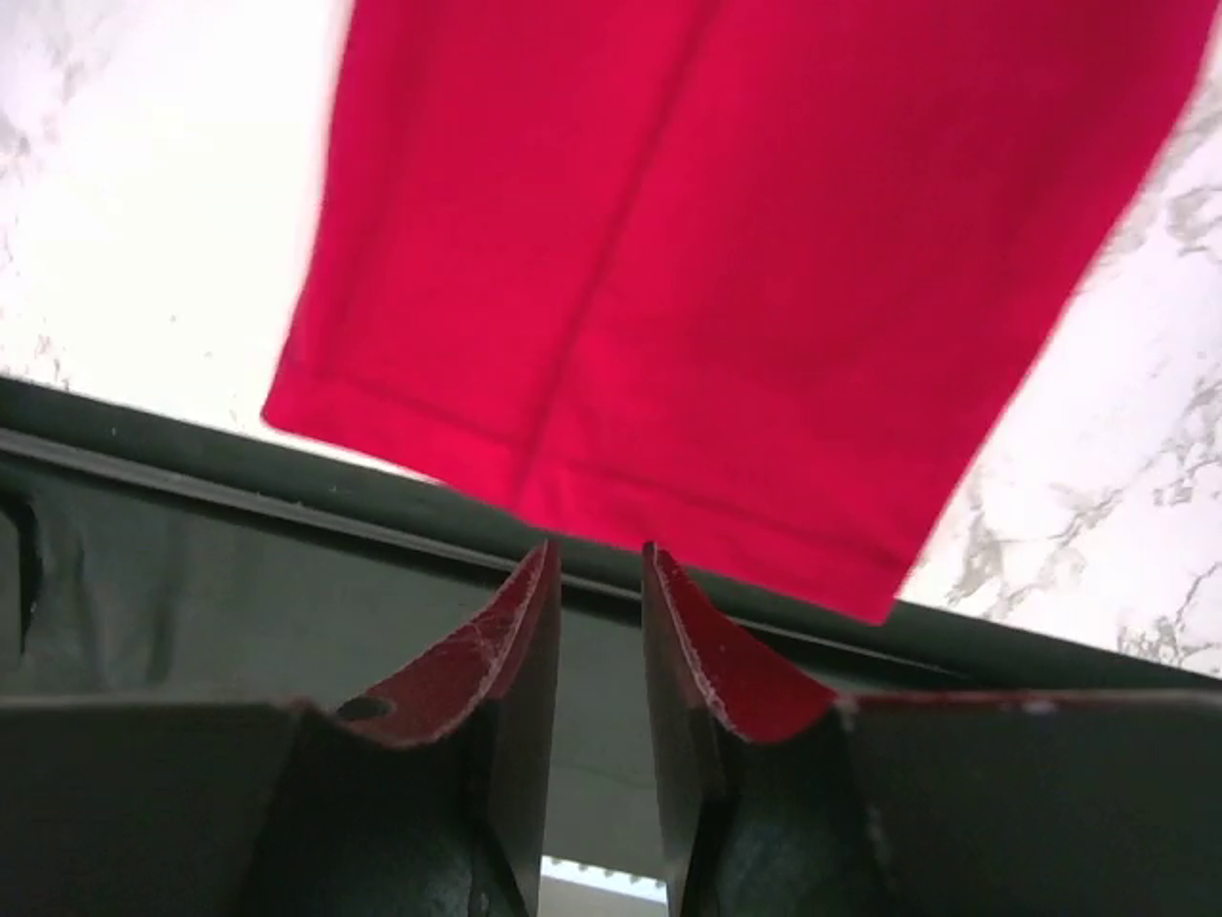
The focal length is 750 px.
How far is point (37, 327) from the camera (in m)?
0.228
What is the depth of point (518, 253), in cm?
21.3
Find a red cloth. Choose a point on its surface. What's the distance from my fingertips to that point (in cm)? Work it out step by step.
Where the fingertips would meet: pixel (597, 564), depth ≈ 14.9 cm
Red cloth: pixel (697, 276), depth ≈ 21.2 cm
Ahead = object depth - fingertip depth = 21.2 - 14.9 = 6.3 cm
Right of the fingertips ≈ 2.8 cm
Down from the fingertips ≈ -7.3 cm
Total distance = sqrt(ahead^2 + right^2 + down^2) = sqrt(6.3^2 + 2.8^2 + (-7.3)^2) = 10.0 cm
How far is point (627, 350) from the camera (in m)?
0.221
